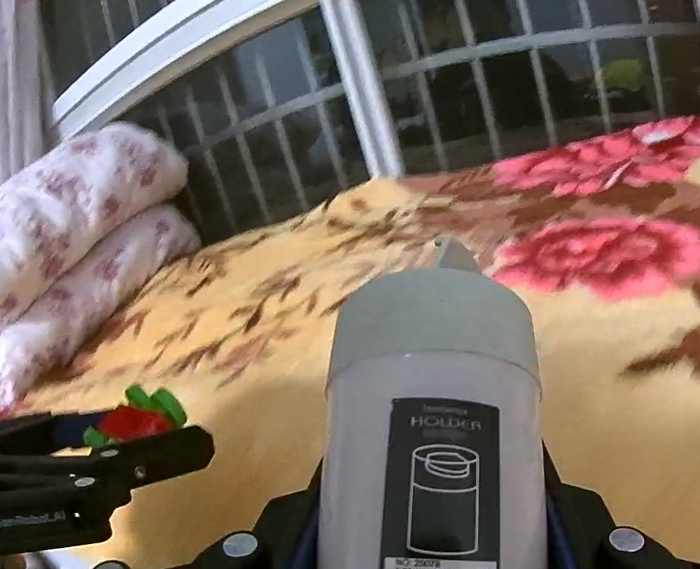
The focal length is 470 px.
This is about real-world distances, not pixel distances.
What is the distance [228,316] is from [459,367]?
48.5cm

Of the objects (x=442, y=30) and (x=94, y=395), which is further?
(x=442, y=30)

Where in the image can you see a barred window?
(431,68)

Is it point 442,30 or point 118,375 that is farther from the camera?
point 442,30

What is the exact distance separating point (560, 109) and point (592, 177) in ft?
0.899

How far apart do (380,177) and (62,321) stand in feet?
1.916

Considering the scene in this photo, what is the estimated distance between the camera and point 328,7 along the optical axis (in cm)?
68.0

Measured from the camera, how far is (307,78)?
920mm

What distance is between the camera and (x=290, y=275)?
1.931 feet

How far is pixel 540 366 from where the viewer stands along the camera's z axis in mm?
258

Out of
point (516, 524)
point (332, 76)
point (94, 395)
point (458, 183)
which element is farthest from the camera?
point (332, 76)

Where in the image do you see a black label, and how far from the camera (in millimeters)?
(431, 484), 71 millimeters

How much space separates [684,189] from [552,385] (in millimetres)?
411

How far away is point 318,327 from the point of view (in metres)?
0.452

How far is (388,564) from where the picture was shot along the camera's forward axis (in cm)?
6.5

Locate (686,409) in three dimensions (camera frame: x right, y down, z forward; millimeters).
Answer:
(150, 54, 163)

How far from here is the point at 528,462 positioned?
0.075 m

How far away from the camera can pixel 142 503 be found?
9.98 inches

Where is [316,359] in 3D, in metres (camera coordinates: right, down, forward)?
(-0.029, 0.063, 0.389)
